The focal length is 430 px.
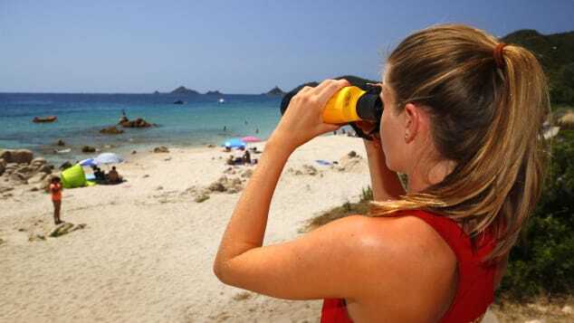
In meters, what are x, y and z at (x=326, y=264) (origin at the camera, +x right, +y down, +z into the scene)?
(0.11, 0.29, 1.21)

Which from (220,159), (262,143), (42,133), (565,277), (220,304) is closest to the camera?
(565,277)

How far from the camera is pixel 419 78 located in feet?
4.40

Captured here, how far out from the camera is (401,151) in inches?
55.9

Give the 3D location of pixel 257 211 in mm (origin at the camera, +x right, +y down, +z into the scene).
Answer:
(-100, 170, 1476)

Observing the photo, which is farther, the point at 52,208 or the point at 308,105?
the point at 52,208

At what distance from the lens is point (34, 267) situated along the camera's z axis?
404 inches

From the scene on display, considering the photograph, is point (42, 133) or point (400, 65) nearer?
point (400, 65)

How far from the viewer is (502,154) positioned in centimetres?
126

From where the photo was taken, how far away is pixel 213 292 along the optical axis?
8086 millimetres

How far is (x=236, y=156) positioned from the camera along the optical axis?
23484 mm

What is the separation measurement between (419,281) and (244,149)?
26.1 metres

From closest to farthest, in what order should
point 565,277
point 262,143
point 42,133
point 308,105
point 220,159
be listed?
1. point 308,105
2. point 565,277
3. point 220,159
4. point 262,143
5. point 42,133

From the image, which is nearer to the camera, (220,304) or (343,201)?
(220,304)

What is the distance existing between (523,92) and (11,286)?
35.9 feet

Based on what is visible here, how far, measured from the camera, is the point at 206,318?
707 centimetres

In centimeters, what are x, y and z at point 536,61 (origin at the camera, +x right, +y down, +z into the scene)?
(78, -31, 134)

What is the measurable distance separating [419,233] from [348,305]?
0.34m

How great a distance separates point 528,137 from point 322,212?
11512mm

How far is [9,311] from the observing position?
8367mm

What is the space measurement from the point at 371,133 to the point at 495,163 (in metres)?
0.52

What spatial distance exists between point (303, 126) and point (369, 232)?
55cm

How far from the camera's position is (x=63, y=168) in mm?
23031
